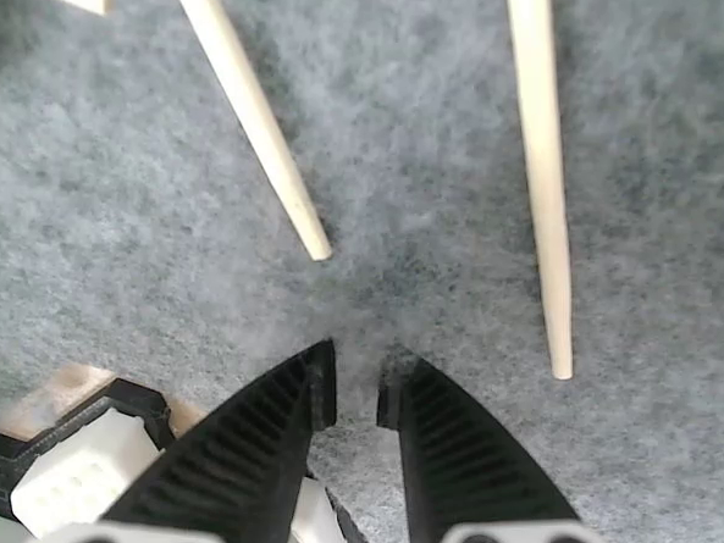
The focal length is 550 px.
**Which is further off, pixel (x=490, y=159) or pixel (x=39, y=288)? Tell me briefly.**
I think pixel (x=39, y=288).

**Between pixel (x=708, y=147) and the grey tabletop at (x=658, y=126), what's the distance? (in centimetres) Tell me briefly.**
Around 0.9cm, point to point.

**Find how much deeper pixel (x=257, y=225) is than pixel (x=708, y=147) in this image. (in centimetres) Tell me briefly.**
Looks like 2.7cm.

